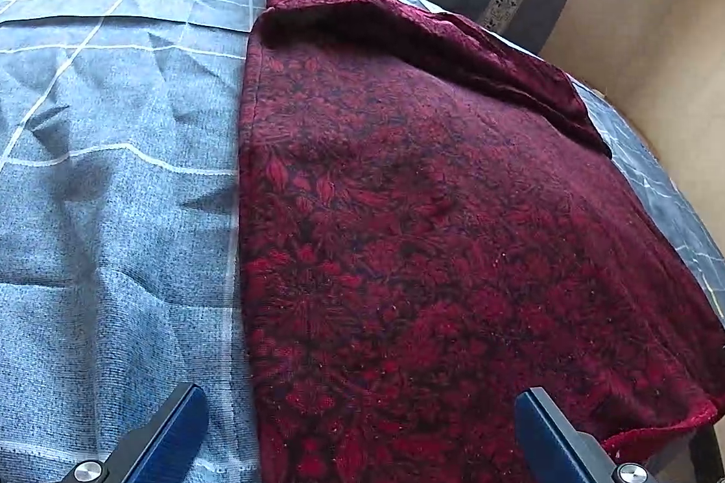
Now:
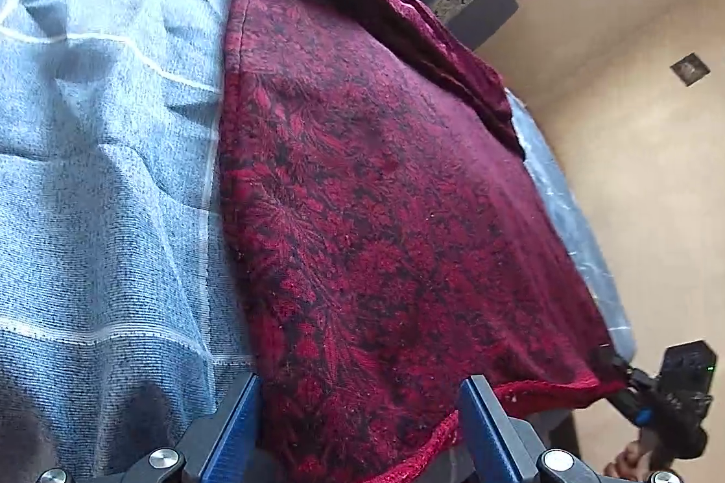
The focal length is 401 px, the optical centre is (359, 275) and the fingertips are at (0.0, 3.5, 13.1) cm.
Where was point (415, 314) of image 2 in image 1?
[485, 380]
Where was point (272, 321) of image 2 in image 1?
[277, 437]
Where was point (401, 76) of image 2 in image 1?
[449, 101]
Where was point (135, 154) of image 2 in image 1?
[130, 280]
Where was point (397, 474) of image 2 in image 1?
out of view
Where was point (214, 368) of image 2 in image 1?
[241, 475]
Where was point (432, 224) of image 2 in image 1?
[505, 265]
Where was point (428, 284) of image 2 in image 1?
[503, 339]
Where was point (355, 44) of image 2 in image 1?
[389, 80]
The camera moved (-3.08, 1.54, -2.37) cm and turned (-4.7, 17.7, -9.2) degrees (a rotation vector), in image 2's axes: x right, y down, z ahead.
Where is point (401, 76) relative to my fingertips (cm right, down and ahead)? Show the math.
Match in image 1: (449, 101)
Lens distortion: too large to triangulate
Estimated depth: about 29.9 cm
Right of the camera: about 3.5 cm
Down from the camera: about -16.4 cm
Offset = (right, down, depth) - fingertips = (3.5, -16.4, 29.9) - (0.0, 3.5, 13.1) = (3.5, -19.9, 16.8) cm
Between the fingers? no
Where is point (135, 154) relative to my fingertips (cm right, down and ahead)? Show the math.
Match in image 1: (130, 280)
Lens distortion: large, but it mostly cancels out here
With the camera's turn undone = (130, 280) rotated by (4.7, -17.7, 9.2) degrees = (-74, 184)
Parallax in x = -74 - 135 = -209 px
Pixels from centre = -74 - 359 = -433 px
Depth = (focal length * move right - pixels from centre * move ahead) / parallax = (401 * (-3.08) - (-433) * (-2.37)) / (-209) = (-1235.08 - 1026.21) / (-209) = -2261.29 / (-209) = 10.8 cm
Right of the camera: about -7.1 cm
Down from the camera: about -3.9 cm
Offset = (right, down, depth) - fingertips = (-7.1, -3.9, 10.8) - (0.0, 3.5, 13.1) = (-7.1, -7.4, -2.3) cm
Between the fingers? no
